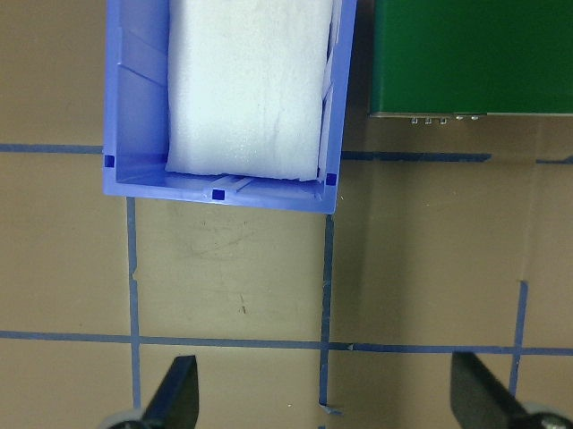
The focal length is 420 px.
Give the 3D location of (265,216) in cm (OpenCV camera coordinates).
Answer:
(-2.8, 0.1, 49.9)

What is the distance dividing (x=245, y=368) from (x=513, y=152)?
0.418 meters

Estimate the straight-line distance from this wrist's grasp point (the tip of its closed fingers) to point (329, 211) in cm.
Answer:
20.5

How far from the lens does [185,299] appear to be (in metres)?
0.518

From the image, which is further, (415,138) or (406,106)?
(415,138)

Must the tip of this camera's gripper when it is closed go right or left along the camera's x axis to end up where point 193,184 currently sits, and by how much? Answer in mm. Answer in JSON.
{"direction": "left", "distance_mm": 102}

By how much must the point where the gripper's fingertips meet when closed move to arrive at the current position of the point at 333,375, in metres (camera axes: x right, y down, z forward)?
(0.044, 0.146, 0.369)

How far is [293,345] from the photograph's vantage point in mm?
524

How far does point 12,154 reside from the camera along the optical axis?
494mm

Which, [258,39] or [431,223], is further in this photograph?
[431,223]

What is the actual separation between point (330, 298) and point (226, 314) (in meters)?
0.132

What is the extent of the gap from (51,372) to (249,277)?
29.0 centimetres

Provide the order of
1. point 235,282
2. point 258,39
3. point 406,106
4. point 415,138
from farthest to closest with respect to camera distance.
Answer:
point 235,282 > point 415,138 > point 258,39 > point 406,106

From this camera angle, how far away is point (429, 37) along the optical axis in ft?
1.301

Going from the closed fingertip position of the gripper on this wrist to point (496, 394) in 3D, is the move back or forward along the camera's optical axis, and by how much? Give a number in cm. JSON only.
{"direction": "back", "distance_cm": 4.5}

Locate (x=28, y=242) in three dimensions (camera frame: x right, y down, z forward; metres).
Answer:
(-0.322, 0.033, 0.511)

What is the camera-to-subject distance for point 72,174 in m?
0.496

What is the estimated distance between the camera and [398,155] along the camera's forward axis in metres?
0.484

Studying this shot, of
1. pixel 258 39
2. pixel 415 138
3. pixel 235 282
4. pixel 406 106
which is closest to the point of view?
pixel 406 106

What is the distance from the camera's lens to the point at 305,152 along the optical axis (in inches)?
17.83

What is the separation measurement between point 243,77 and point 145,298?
294 millimetres

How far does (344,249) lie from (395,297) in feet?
0.286

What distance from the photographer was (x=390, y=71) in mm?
402

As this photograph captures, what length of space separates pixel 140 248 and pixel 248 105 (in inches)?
8.64

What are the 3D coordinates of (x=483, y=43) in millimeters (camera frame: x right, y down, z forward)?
(185, -165, 396)

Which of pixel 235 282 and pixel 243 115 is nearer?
pixel 243 115

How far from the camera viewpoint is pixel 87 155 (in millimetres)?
492
